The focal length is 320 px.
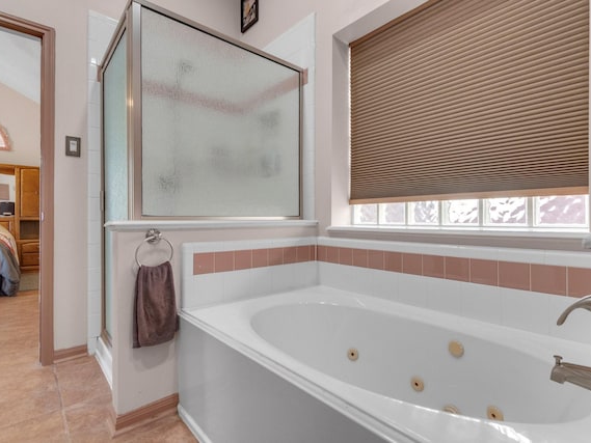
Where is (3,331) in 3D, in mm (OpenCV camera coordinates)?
(-2197, 831, 2531)

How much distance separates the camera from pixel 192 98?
163 cm

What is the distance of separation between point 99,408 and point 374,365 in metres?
1.28

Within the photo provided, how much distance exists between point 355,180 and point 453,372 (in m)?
1.16

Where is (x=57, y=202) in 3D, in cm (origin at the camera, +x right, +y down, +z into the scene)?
(-143, -11, 201)

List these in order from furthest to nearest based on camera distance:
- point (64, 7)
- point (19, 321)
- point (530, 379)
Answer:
point (19, 321) → point (64, 7) → point (530, 379)

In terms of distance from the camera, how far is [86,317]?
2.10 meters

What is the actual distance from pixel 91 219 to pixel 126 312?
40.0 inches

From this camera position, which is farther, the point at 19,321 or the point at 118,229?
the point at 19,321

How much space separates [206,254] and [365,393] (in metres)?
1.02

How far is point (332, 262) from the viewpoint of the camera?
1906 mm

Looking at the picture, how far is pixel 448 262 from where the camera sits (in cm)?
139

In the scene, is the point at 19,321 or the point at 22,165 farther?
the point at 22,165

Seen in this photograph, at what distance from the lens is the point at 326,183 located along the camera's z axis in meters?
1.96

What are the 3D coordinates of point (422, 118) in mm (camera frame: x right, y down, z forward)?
(651, -527, 1638)

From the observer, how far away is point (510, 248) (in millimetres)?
1243

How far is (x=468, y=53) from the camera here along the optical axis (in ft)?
4.79

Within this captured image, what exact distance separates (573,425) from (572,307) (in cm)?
23

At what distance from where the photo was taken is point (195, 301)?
150cm

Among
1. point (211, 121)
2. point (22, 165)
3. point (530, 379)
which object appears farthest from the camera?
point (22, 165)

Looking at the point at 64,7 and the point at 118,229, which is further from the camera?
the point at 64,7

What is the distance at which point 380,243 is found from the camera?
165cm

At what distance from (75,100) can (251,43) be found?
1.36m
